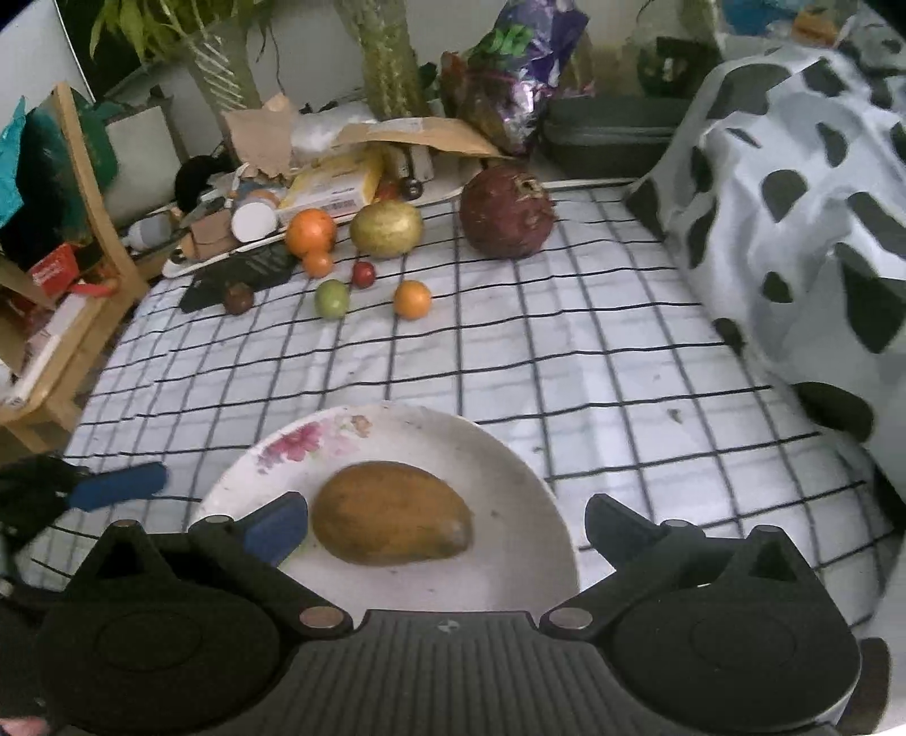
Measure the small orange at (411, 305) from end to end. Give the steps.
True size ≈ 2.8 cm
Edges: (411, 319), (413, 280)
Apparent size = √((413 − 411)² + (319 − 280)²) = 39 px
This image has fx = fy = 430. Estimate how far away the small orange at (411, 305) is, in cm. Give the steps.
Distance from the camera = focal length × true size / apparent size = 430 × 2.8 / 39 = 30.9 cm
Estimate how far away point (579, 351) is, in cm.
25.2
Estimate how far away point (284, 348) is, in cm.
31.7
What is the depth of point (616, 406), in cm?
22.5
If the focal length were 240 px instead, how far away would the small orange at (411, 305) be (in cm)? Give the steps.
Distance from the camera = focal length × true size / apparent size = 240 × 2.8 / 39 = 17.2 cm
